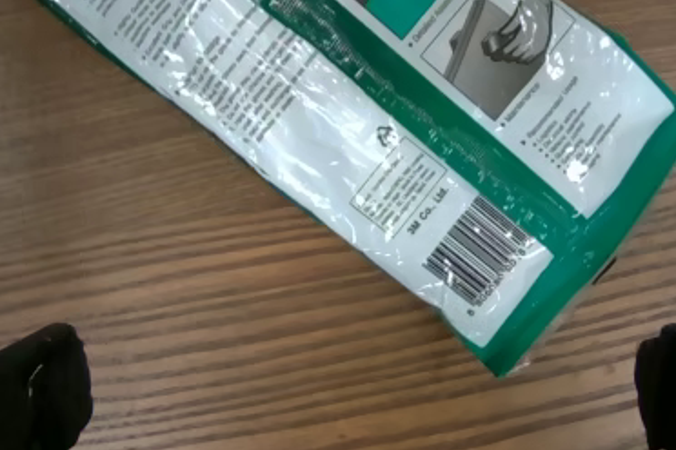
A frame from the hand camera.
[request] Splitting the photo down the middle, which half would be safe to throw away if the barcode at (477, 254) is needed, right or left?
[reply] left
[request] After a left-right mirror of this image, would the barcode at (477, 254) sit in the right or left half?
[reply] left
